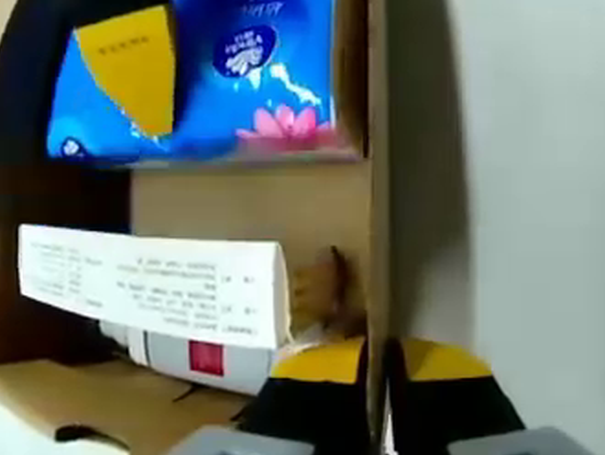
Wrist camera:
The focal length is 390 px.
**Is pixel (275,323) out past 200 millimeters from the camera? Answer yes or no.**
no

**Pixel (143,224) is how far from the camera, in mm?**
183 millimeters

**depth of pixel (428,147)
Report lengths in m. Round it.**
0.15 meters

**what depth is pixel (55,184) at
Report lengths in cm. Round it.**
15 centimeters

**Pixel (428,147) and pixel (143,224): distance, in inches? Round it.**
5 inches

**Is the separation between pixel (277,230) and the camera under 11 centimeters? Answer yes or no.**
no

